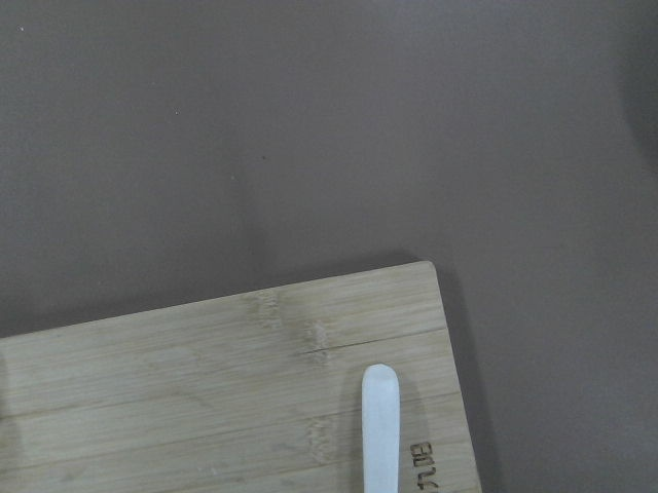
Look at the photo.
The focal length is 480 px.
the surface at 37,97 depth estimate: 10.4 in.
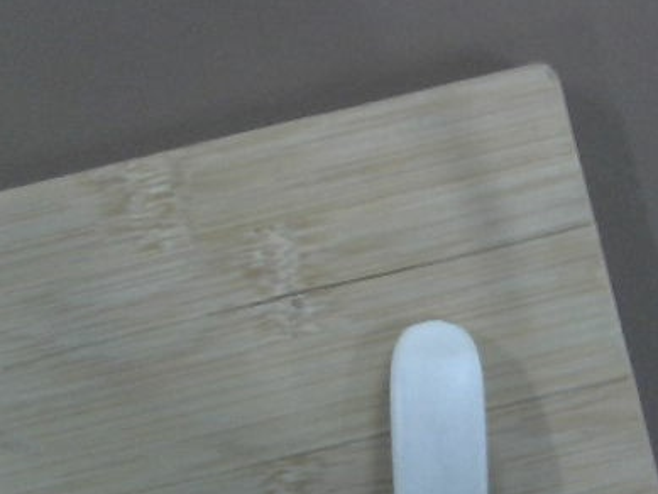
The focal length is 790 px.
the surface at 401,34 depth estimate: 6.7 in.
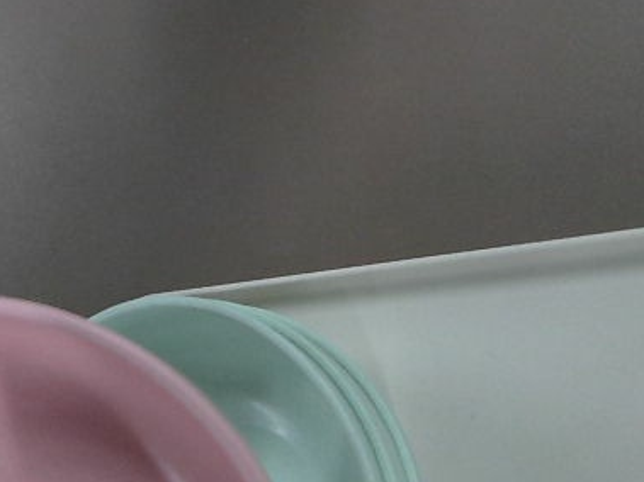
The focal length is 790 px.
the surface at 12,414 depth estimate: 7.7 in.
